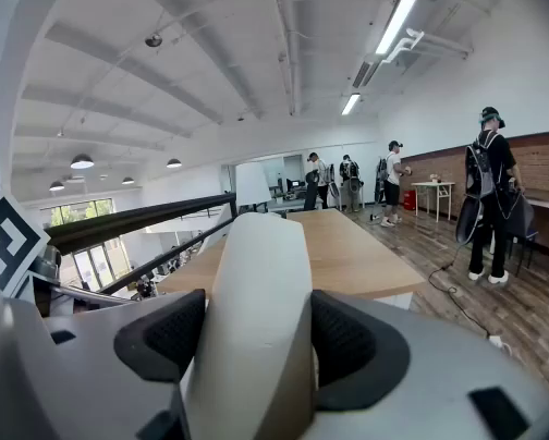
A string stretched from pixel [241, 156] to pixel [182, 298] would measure 6.15 m.
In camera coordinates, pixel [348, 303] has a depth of 0.07 m.
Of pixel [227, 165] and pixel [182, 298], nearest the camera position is pixel [182, 298].
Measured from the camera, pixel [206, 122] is 4.98 m away.
